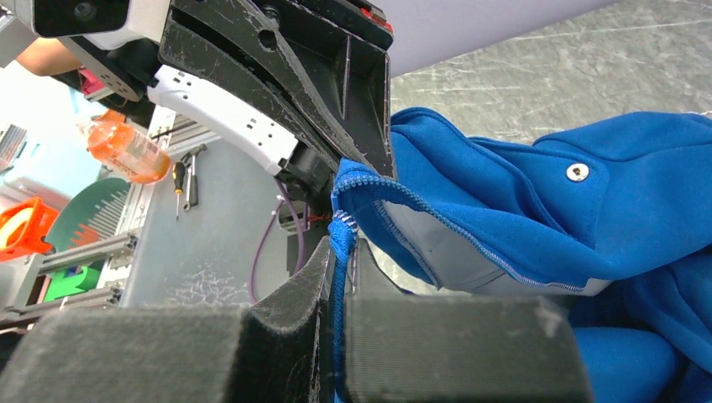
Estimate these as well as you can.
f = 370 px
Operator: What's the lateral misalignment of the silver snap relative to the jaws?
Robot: 153 mm to the right
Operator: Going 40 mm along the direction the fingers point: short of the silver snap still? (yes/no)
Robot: yes
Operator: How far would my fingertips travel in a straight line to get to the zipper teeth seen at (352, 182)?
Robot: 27 mm
